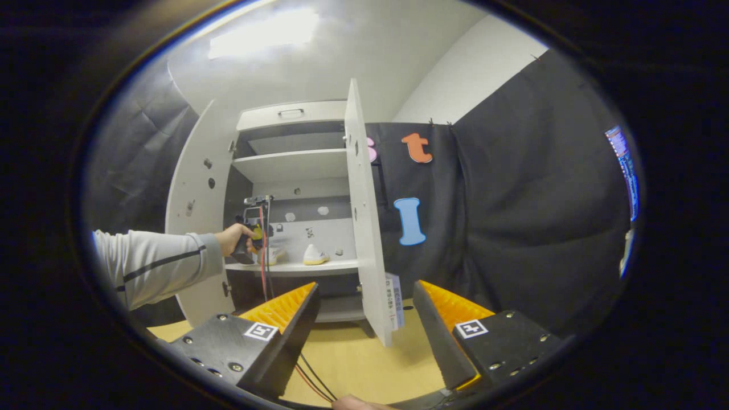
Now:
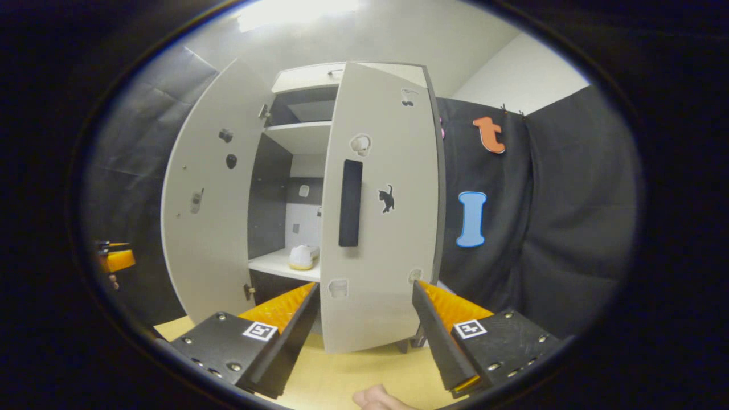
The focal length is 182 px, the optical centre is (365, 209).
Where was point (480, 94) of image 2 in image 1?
[412, 114]
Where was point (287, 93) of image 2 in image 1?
[248, 131]
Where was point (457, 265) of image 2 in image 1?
[407, 261]
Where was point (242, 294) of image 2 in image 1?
[222, 292]
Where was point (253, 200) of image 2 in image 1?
[226, 216]
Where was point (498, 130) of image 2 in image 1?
[424, 142]
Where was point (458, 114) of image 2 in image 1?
[389, 135]
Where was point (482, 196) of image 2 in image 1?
[415, 200]
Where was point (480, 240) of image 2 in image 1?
[422, 237]
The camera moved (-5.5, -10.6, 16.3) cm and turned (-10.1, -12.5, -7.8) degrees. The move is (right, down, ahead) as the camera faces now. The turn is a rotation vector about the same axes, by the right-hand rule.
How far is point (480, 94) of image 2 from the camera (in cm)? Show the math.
Same point in image 1: (412, 114)
Lens distortion: too large to triangulate
Estimated depth: about 120.3 cm
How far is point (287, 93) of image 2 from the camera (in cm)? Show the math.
Same point in image 1: (248, 131)
Lens distortion: too large to triangulate
Estimated depth: about 45.7 cm
